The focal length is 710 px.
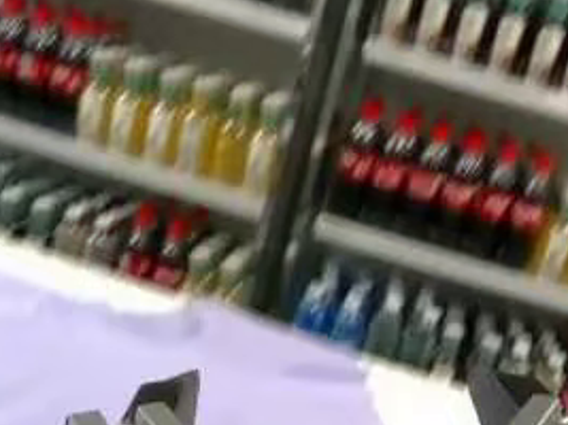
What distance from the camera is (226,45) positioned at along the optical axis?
1363 mm

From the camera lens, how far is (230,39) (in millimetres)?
1358

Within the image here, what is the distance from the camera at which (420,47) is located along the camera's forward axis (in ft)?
3.771

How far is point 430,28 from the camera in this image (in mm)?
1140
